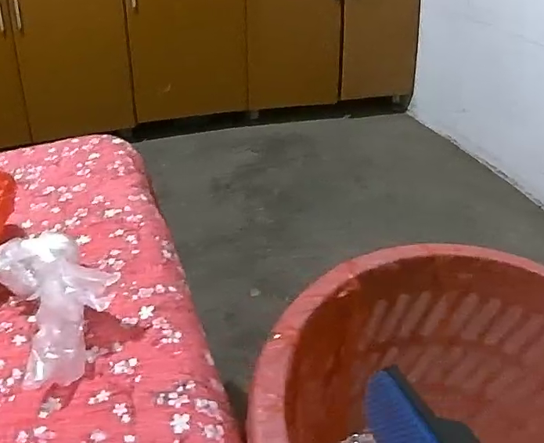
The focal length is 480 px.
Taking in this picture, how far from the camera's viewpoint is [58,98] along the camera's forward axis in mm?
1468

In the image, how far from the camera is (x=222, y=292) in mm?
1040

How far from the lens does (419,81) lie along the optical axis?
1899 mm

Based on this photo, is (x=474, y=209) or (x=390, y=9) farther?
(x=390, y=9)

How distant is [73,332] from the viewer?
8.38 inches

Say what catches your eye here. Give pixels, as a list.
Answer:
- crumpled clear wrapper [55,301]

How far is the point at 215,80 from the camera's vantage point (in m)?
1.65

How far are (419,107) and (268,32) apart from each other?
0.73 metres

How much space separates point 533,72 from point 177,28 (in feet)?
3.85

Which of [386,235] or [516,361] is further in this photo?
[386,235]

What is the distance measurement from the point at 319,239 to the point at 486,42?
0.96 m

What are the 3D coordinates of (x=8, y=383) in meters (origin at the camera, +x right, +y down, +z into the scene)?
(-0.127, 0.080, 0.202)

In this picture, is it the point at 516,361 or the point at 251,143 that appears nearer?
the point at 516,361

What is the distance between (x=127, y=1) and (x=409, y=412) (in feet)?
5.16

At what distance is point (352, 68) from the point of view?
5.934 ft

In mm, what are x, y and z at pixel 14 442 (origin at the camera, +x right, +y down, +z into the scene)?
(-110, 99, 174)

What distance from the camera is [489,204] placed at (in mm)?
1406

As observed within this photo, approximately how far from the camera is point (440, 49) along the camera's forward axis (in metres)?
1.72
